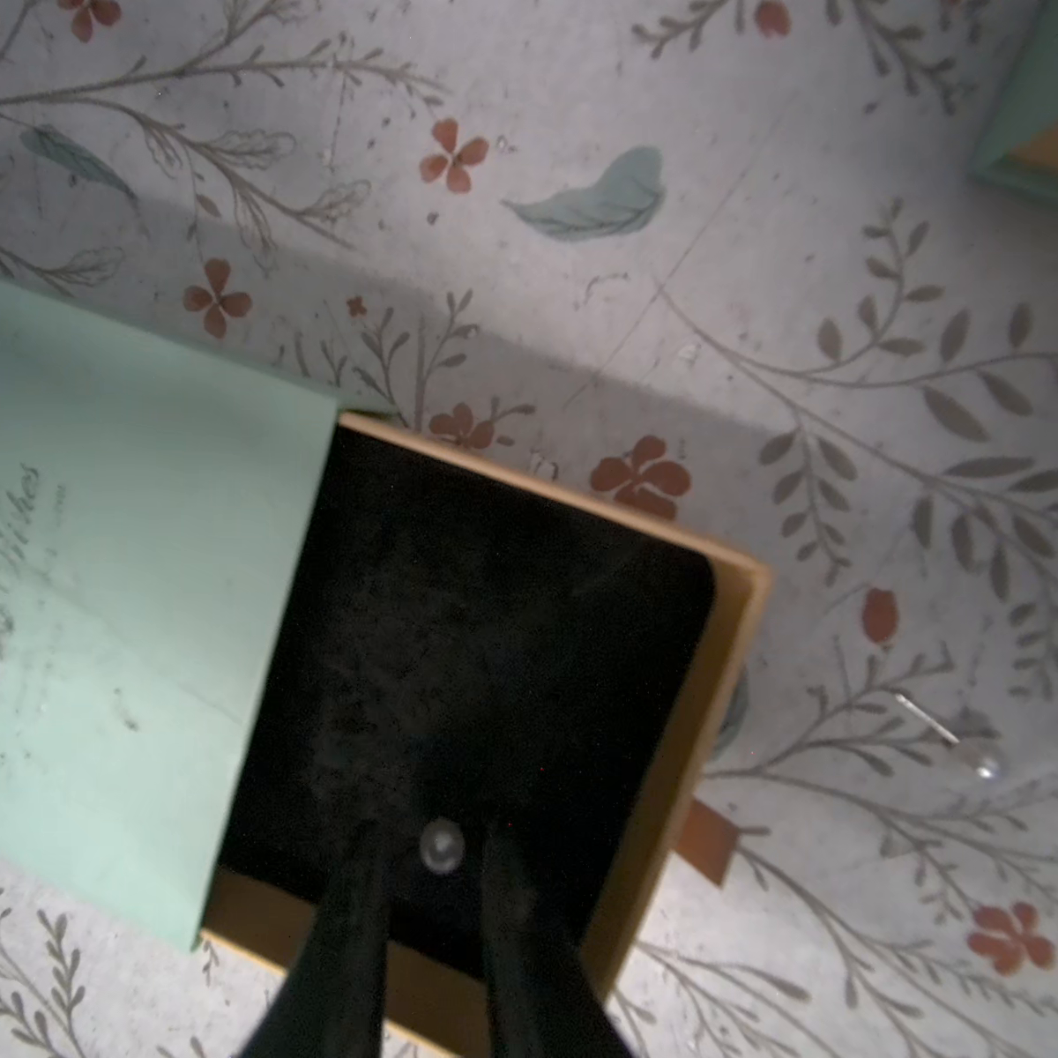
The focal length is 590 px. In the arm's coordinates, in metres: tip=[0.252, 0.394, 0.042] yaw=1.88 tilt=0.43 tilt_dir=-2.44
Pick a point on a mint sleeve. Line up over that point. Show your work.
Mint sleeve: at (49, 585)
Going straight down, the gripper lands at: (454, 823)
Error right in the image ≈ -0.065 m
Error up in the image ≈ 0.040 m
Image right, in the arm's axes = (cos(yaw), sin(yaw)) = (cos(1.88), sin(1.88)) = (-0.304, 0.953)
Image up, in the arm's axes = (-sin(yaw), cos(yaw)) = (-0.953, -0.304)
Move = error right * image right + error up * image up = -0.065 * (-0.304, 0.953) + 0.040 * (-0.953, -0.304) = (-0.018, -0.074) m
Target = tip + move = (0.252, 0.394) + (-0.018, -0.074) = (0.234, 0.320) m
Length of the move = sqrt((-0.018)^2 + (-0.074)^2) = 0.076 m
Already lined up (within 0.02 m)? 0.076 >= 0.02, so no
